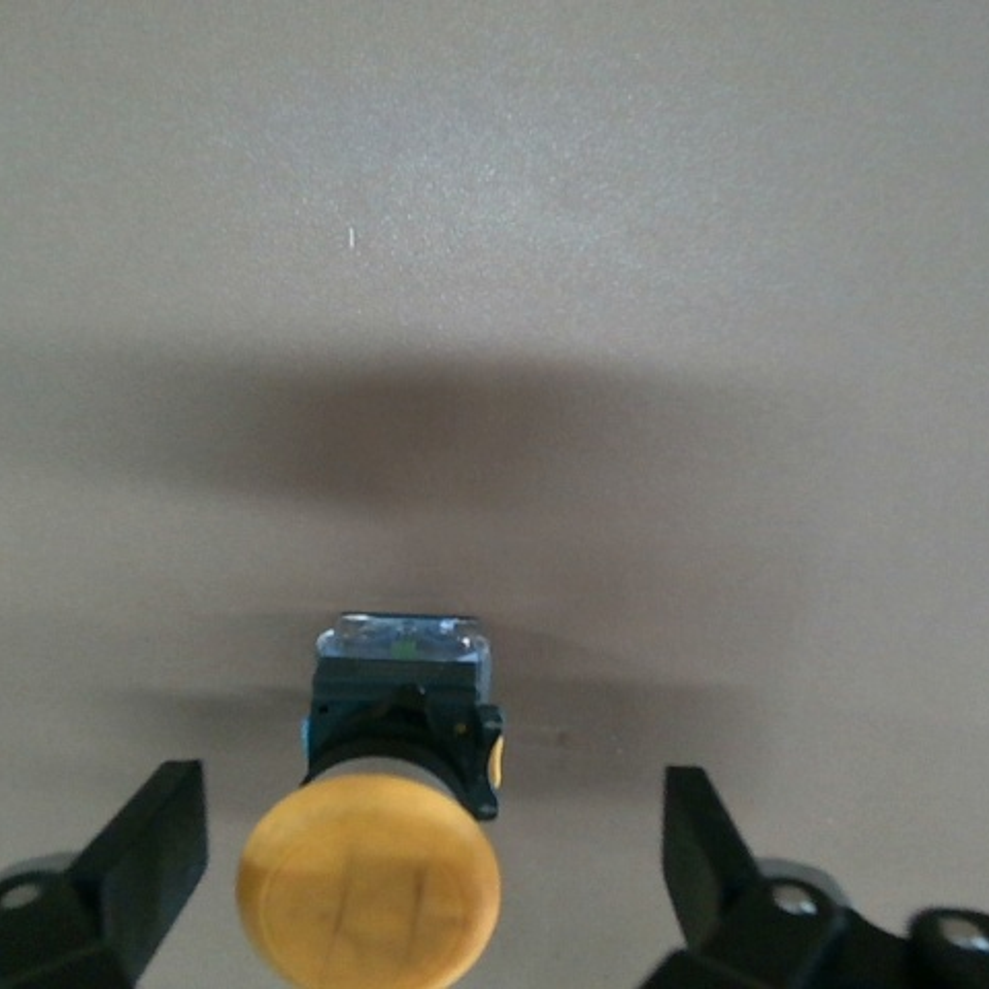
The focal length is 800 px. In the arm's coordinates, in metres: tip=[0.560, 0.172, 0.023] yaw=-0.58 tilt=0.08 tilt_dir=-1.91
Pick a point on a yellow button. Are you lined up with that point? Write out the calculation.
Yellow button: at (371, 889)
Spot straight below the gripper: (443, 787)
Offset right in the image ≈ -0.008 m
Offset up in the image ≈ 0.015 m, ignoring height (the point only appears below the landing spot because of the viewpoint)
Image right, in the arm's axes = (cos(yaw), sin(yaw)) = (cos(-0.58), sin(-0.58)) = (0.836, -0.548)
Image up, in the arm's axes = (-sin(yaw), cos(yaw)) = (0.548, 0.836)
Move = offset right × image right + offset up × image up = -0.008 × (0.836, -0.548) + 0.015 × (0.548, 0.836) = (0.002, 0.017) m
New position = tip + move = (0.560, 0.172) + (0.002, 0.017) = (0.562, 0.189) m
Length of the move = √(0.002² + 0.017²) = 0.017 m
Lined up (within 0.02 m)? 0.017 < 0.02, so yes
